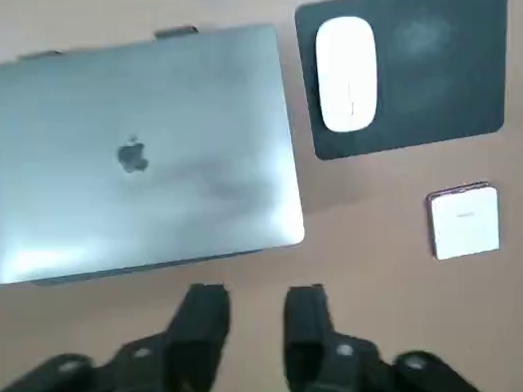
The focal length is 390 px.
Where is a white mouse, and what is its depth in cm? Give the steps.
Position in the image: (346, 55)
Opposite edges: (343, 17), (351, 131)
Size in pixels = √((351 − 343)² + (131 − 17)²) = 114 px
Real size ≈ 11.1 cm
Depth = focal length × real size ÷ size in pixels = 390 × 11.1 ÷ 114 = 38.0 cm
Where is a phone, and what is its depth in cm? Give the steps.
Position in the image: (463, 213)
Opposite edges: (429, 226), (498, 214)
Size in pixels = √((498 − 429)² + (226 − 214)²) = 70 px
Real size ≈ 8.0 cm
Depth = focal length × real size ÷ size in pixels = 390 × 8.0 ÷ 70 = 44.6 cm
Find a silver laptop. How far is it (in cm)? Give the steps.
Position in the image: (144, 153)
Opposite edges: (118, 47), (150, 264)
Size in pixels = √((150 − 118)² + (264 − 47)²) = 219 px
Real size ≈ 20.9 cm
Depth = focal length × real size ÷ size in pixels = 390 × 20.9 ÷ 219 = 37.2 cm
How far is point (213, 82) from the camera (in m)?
0.366
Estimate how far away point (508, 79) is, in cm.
40.5
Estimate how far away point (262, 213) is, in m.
0.369
